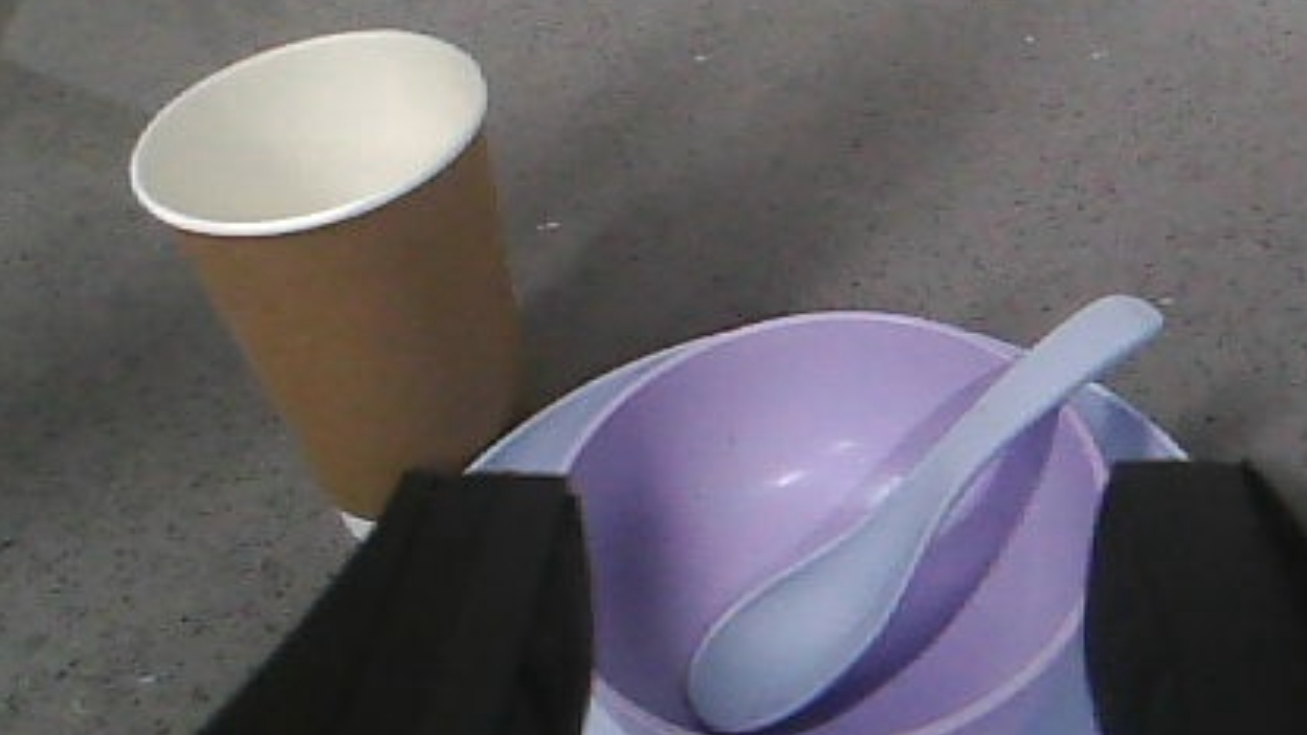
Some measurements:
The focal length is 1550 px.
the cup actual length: 12 cm.
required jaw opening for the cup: 7 cm.
